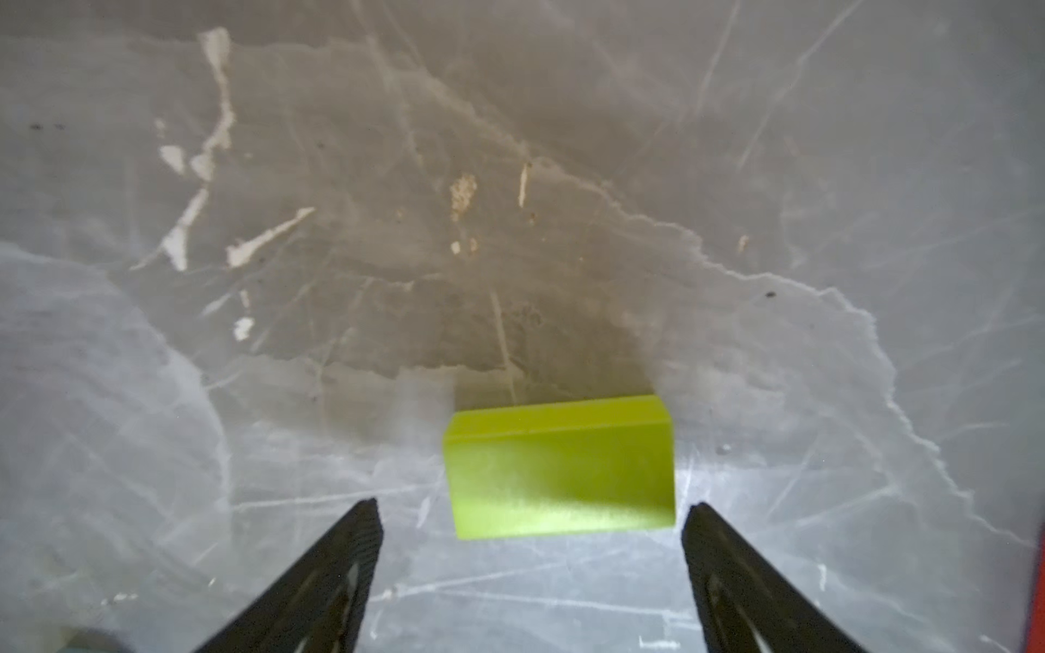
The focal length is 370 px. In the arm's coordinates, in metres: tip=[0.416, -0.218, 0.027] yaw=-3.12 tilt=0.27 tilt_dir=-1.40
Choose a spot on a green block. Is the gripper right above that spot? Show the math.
Green block: at (559, 469)
Going straight down, the gripper lands at: (526, 511)
Error right in the image ≈ 0.009 m
Error up in the image ≈ 0.012 m
Image right, in the arm's axes = (cos(yaw), sin(yaw)) = (cos(-3.12), sin(-3.12)) = (-1.000, -0.022)
Image up, in the arm's axes = (-sin(yaw), cos(yaw)) = (0.022, -1.000)
Move = error right * image right + error up * image up = 0.009 * (-1.000, -0.022) + 0.012 * (0.022, -1.000) = (-0.009, -0.012) m
Target = tip + move = (0.416, -0.218) + (-0.009, -0.012) = (0.407, -0.230) m
Length of the move = sqrt((-0.009)^2 + (-0.012)^2) = 0.015 m
Lined up (within 0.02 m)? 0.015 < 0.02, so yes
